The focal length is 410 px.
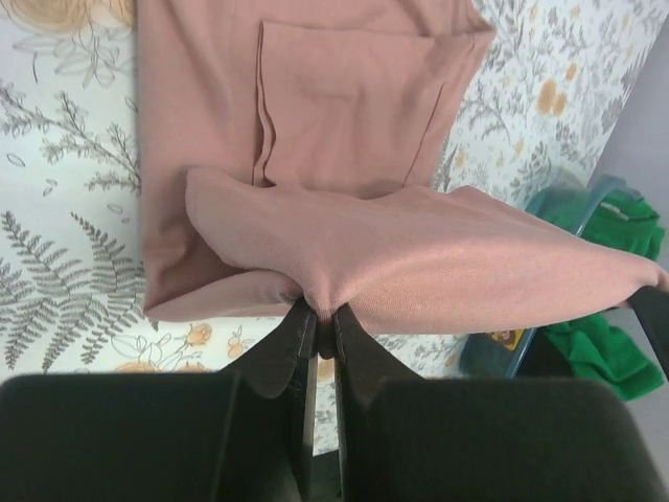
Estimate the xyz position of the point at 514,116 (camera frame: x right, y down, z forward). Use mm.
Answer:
(211, -154, 454)

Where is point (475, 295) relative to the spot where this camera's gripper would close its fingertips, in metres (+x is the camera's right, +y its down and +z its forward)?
(0.068, 0.000, 0.033)

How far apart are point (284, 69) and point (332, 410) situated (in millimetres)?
344

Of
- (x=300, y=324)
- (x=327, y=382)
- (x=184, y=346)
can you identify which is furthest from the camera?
(x=327, y=382)

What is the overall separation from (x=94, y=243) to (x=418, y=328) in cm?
18.8

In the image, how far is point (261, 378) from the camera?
3.00 inches

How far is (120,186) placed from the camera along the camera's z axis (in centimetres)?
23.3

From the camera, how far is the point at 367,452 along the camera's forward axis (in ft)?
0.173

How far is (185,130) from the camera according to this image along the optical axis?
23.9cm

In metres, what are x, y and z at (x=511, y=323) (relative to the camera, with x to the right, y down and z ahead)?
(0.089, 0.033, 0.196)

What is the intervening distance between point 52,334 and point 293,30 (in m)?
0.235

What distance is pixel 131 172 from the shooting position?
234mm

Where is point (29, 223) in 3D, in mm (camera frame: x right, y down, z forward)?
(-155, -17, 212)

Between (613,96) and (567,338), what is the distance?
36.5 cm

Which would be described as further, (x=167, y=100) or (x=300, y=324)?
(x=167, y=100)

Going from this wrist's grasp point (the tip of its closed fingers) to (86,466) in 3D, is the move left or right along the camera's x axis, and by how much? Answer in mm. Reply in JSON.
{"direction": "left", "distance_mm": 16}

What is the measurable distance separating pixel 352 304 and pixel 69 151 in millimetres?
172

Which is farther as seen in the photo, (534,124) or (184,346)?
(534,124)

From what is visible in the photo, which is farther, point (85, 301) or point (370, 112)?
point (370, 112)

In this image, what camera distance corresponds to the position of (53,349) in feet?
0.797

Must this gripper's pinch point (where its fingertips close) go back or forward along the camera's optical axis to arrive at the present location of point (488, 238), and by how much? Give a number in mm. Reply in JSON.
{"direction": "forward", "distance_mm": 41}

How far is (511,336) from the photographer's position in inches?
20.86

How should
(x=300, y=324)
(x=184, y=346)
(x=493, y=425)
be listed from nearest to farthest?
(x=493, y=425) → (x=300, y=324) → (x=184, y=346)

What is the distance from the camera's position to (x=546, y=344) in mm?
531

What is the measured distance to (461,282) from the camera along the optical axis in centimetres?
17.9

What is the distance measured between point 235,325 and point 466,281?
198 mm

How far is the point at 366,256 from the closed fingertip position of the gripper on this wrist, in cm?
2.4
